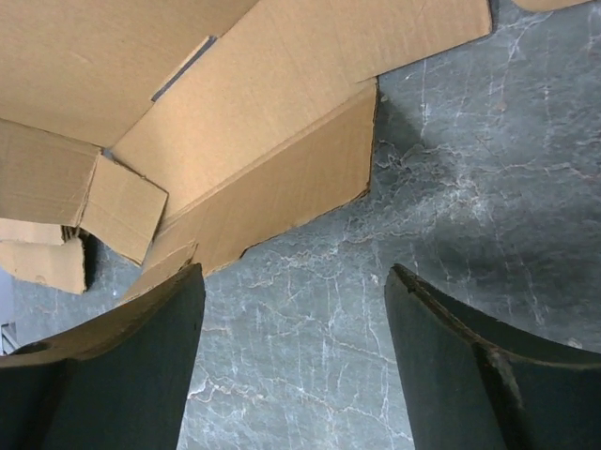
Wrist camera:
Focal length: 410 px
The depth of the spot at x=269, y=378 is 9 in.
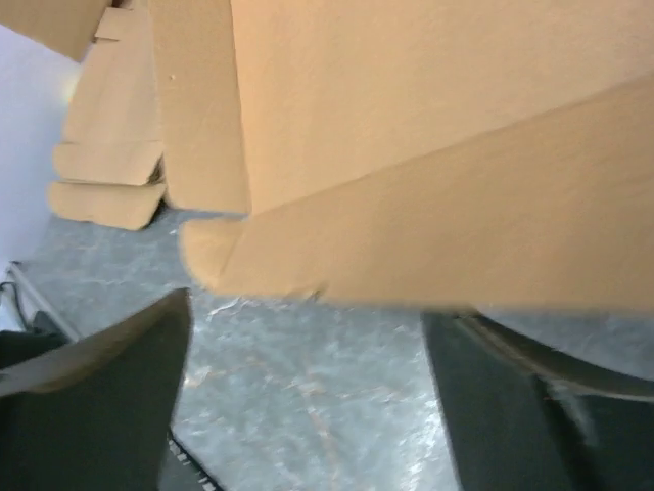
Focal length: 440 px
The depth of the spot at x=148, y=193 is 20 in.
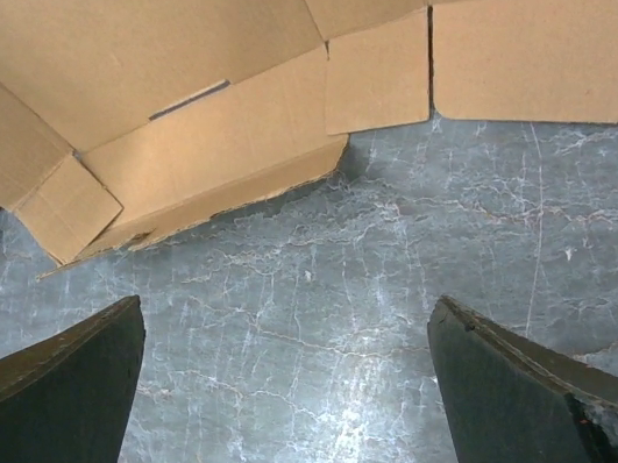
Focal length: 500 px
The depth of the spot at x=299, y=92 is 11 in.
